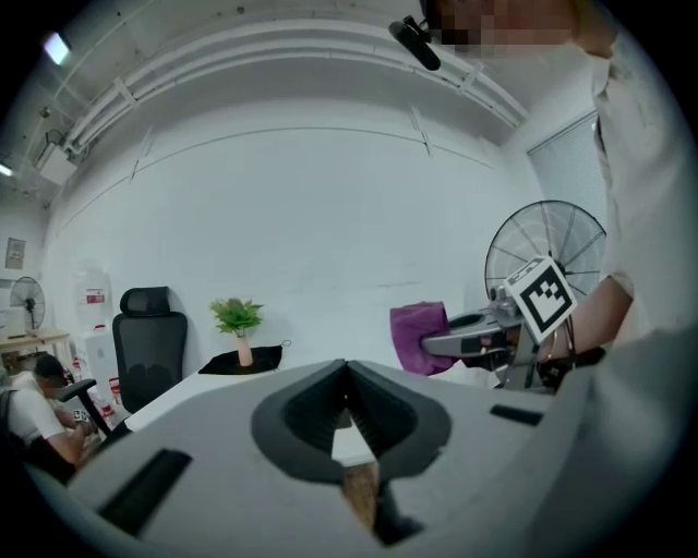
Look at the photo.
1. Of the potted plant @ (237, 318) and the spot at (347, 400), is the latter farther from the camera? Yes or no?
No
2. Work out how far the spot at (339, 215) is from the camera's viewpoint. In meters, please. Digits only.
0.875
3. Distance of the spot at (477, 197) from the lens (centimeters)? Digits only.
110.2
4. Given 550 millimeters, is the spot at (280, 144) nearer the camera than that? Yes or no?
No
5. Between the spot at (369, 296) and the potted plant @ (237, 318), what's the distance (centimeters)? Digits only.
62.8
